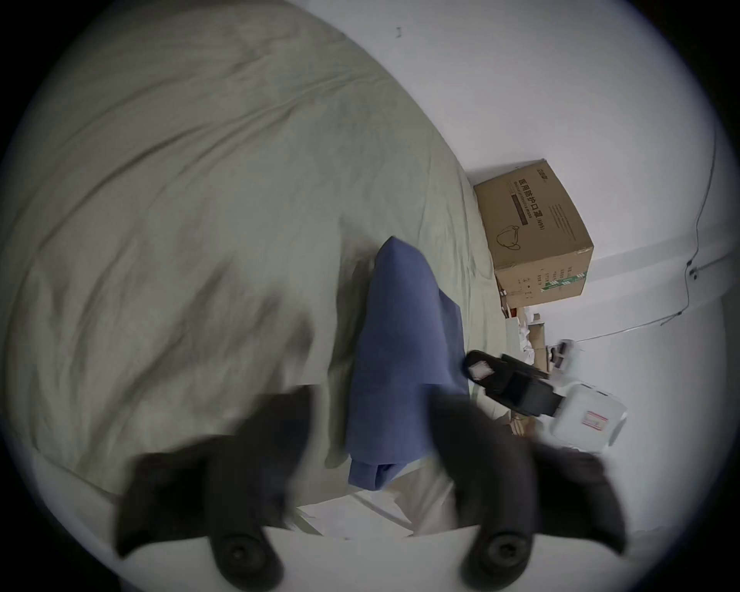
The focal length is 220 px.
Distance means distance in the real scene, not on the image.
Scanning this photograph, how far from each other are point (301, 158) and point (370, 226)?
0.10 metres

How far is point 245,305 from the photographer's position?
0.12 meters

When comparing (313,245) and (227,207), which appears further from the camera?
(313,245)

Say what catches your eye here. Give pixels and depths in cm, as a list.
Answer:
- cardboard box [532, 239]: 78.3 cm

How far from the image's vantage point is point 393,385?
141 mm

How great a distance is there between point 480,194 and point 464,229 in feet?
2.37

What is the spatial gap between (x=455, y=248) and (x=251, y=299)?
1.385 ft

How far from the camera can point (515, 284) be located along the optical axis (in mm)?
939

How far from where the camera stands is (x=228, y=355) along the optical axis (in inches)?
4.12

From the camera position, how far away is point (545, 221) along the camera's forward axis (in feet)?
2.48

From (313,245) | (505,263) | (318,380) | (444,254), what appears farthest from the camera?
(505,263)

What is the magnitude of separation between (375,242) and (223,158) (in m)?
0.17

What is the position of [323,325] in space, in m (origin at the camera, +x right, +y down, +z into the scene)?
(-0.036, 0.021, 0.161)

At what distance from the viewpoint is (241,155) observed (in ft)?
0.42

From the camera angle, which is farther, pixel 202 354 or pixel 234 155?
pixel 234 155

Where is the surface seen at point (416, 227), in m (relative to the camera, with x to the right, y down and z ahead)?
(0.070, -0.106, 0.318)

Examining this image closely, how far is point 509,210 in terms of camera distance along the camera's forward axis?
0.90 meters

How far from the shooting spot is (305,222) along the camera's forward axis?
166mm
